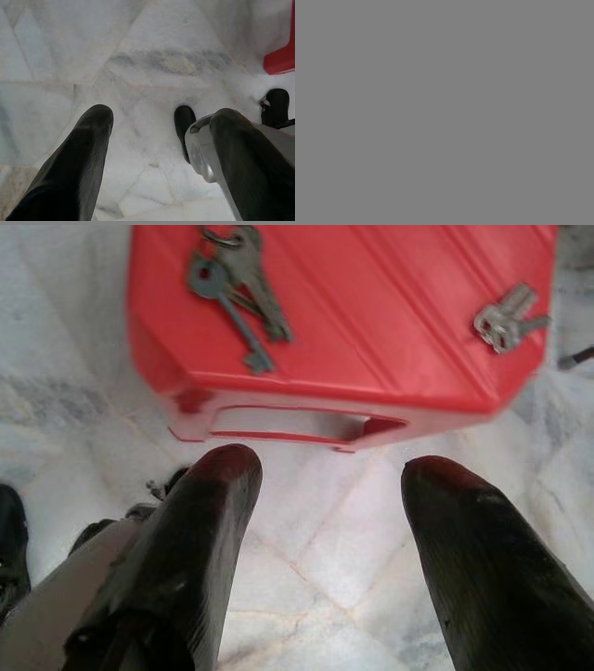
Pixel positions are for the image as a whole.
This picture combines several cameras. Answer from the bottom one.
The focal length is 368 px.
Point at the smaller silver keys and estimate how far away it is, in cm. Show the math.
Pixel: (505, 315)
Edge pixels: (499, 302), (523, 339)
Size in the image = √((523 - 499)² + (339 - 302)²) = 44 px
Actual size ≈ 2.9 cm
Depth = focal length · actual size / size in the image = 368 · 2.9 / 44 = 24.3 cm
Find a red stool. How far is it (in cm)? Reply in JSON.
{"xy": [370, 309], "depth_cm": 21.6}
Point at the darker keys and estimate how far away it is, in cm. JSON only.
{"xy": [235, 283], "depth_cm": 19.1}
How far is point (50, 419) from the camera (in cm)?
56.1
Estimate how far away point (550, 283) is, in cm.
24.2
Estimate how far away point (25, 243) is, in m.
0.547
